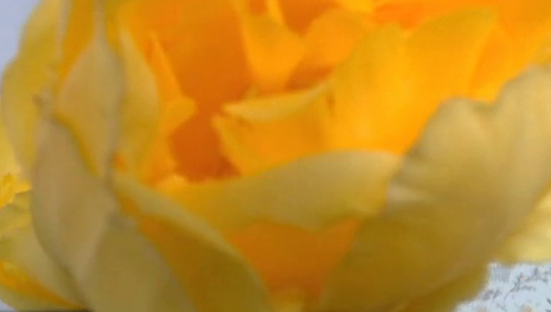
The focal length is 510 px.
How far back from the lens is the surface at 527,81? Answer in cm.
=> 7.2 centimetres, roughly.
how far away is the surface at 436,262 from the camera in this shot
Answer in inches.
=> Estimated at 2.7 inches.
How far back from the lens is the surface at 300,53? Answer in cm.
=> The camera is 7.7 centimetres from the surface at 300,53.
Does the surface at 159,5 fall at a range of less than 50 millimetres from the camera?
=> no
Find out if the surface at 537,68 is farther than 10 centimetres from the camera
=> no
